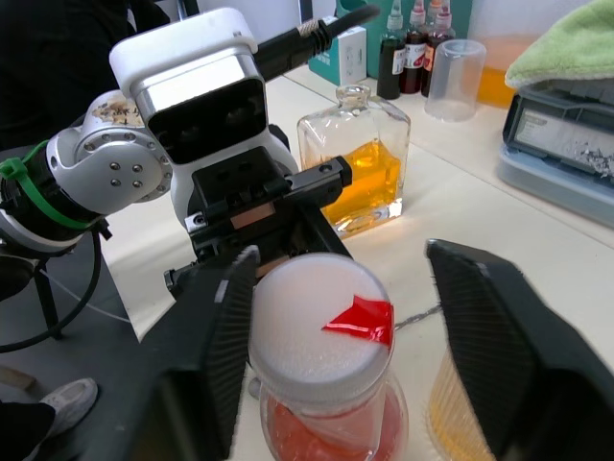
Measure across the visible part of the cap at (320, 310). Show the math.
Actual span: about 4.0 cm
Endpoints: (320, 254), (320, 409)
Apparent span = 409 - 254 = 155 px
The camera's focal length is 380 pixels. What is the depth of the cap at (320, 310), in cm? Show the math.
Depth = focal length * actual span / apparent span = 380 * 4.0 / 155 = 9.8 cm
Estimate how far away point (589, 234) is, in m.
0.364
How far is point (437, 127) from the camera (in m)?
0.524
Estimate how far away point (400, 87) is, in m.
0.593
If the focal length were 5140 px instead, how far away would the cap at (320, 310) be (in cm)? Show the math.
Depth = focal length * actual span / apparent span = 5140 * 4.0 / 155 = 132.6 cm
